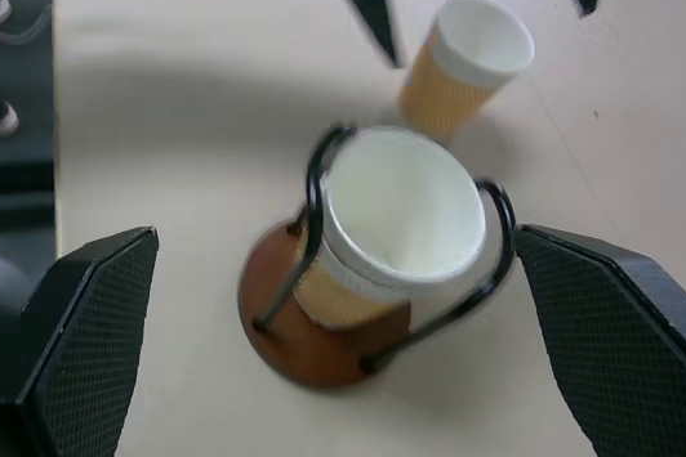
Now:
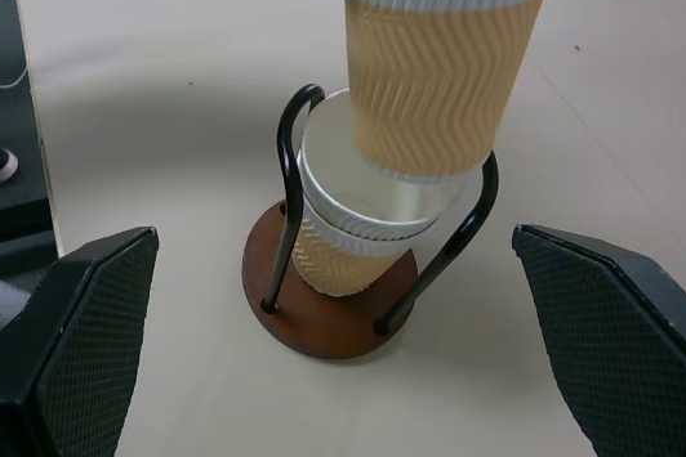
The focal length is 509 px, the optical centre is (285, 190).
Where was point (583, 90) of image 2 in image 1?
[597, 156]
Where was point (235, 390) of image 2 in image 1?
[213, 405]
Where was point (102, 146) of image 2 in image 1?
[117, 132]
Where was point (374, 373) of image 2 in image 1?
[353, 410]
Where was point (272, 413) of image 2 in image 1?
[247, 435]
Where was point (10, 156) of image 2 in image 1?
[10, 110]
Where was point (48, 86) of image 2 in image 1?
[71, 62]
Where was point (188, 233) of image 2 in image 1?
[190, 237]
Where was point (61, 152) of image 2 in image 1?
[74, 132]
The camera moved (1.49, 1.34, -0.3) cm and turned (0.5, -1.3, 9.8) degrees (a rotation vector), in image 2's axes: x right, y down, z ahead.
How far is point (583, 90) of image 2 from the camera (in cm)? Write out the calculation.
Match in image 1: (597, 156)
Lens distortion: small
Without the rotation = (597, 156) rotated by (-0.5, 1.3, -9.8) degrees = (603, 106)
Parallax in x = 603 − 583 = 20 px
Pixels from centre = 603 − 285 = 318 px
Depth = (focal length × move right − pixels from centre × move ahead) ÷ parallax = (509 × 1.49 − 318 × (-0.3)) ÷ 20 = (758.41 − (-95.4)) ÷ 20 = 853.81 ÷ 20 = 42.7 cm
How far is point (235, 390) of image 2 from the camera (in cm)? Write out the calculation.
Match in image 1: (213, 405)
Lens distortion: small
Without the rotation = (213, 405) rotated by (-0.5, 1.3, -9.8) degrees = (262, 418)
Parallax in y = 418 − 390 = 28 px
Pixels from centre = 418 − 190 = 228 px
Depth = (focal length × move down − pixels from centre × move ahead) ÷ parallax = (509 × 1.34 − 228 × (-0.3)) ÷ 28 = (682.06 − (-68.4)) ÷ 28 = 750.46 ÷ 28 = 26.8 cm
